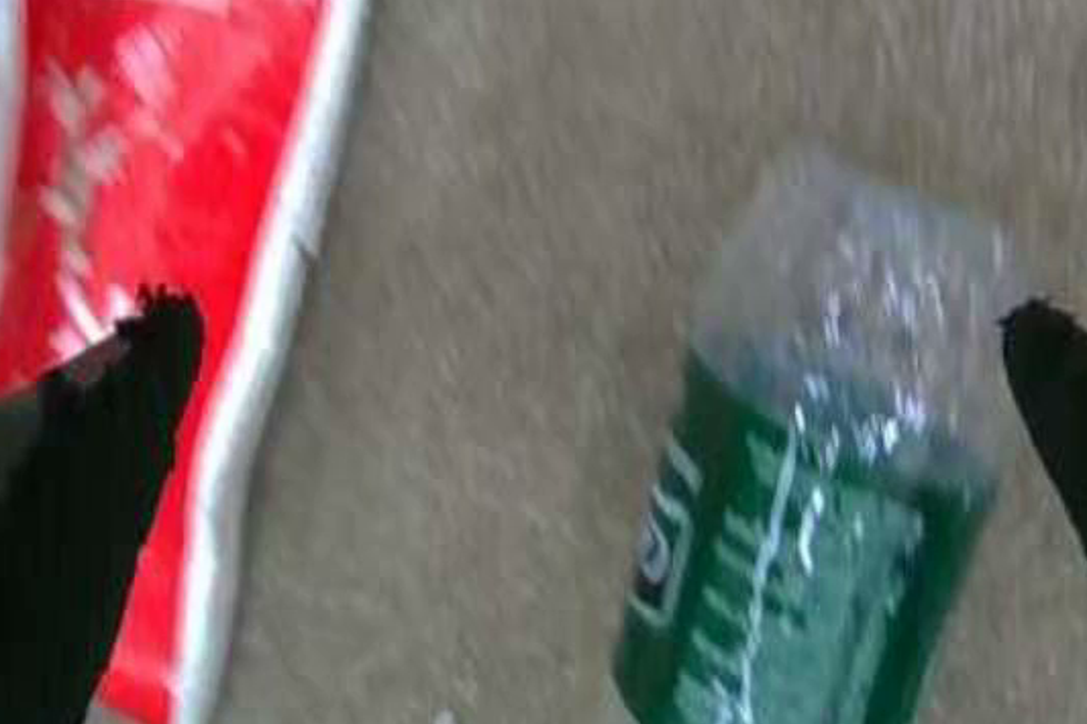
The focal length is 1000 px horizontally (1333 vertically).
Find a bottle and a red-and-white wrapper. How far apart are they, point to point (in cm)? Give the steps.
Bottle: pixel (822, 498), depth: about 16.8 cm
Red-and-white wrapper: pixel (135, 74), depth: about 22.8 cm
Difference in the image plane: about 15.5 cm
Depth difference = 22.8 - 16.8 = 6.0 cm
Straight-line distance = sqrt(difference in the image plane^2 + depth difference^2) = sqrt(15.5^2 + 6.0^2) = 16.6 cm
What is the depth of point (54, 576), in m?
0.091
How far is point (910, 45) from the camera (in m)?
0.218
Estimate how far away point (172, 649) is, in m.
0.243
